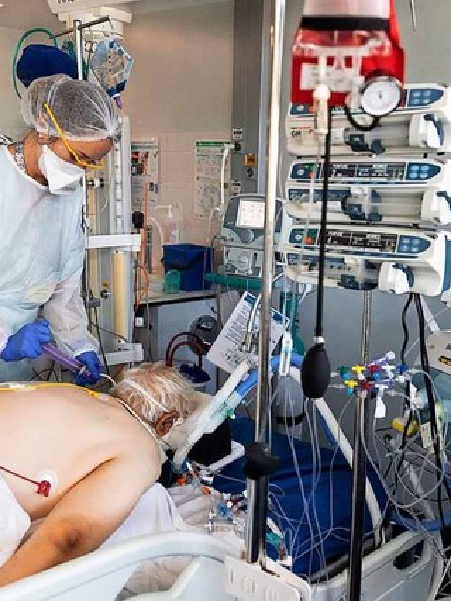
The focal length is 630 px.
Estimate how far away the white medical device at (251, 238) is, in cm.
260.4
